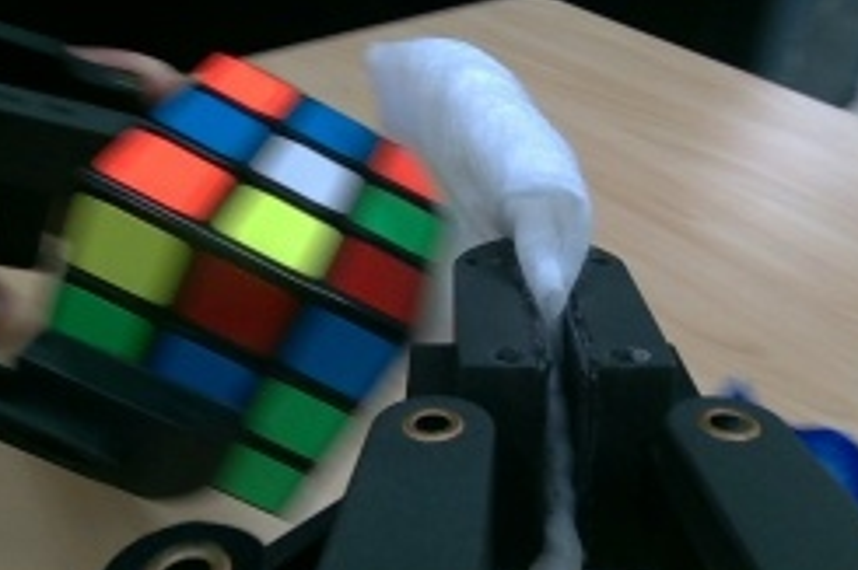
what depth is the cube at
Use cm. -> 12.2 centimeters
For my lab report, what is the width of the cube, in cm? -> 5.7 centimeters
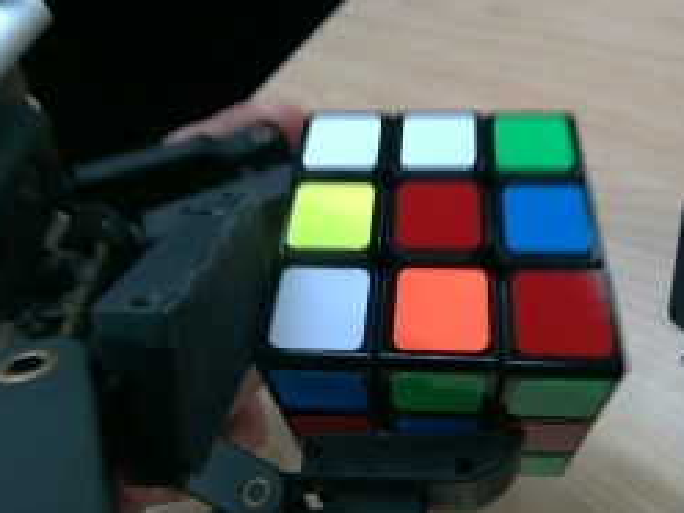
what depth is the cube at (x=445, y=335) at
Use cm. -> 10.2 centimeters
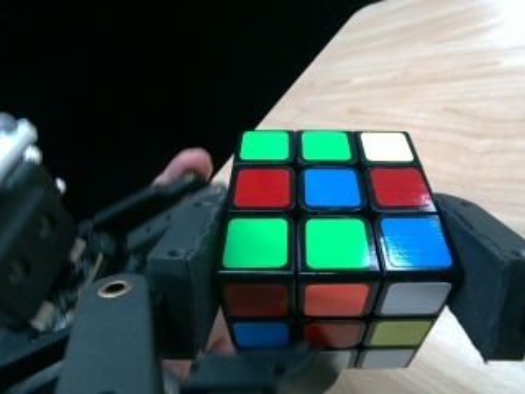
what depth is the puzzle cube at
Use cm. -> 7.6 centimeters
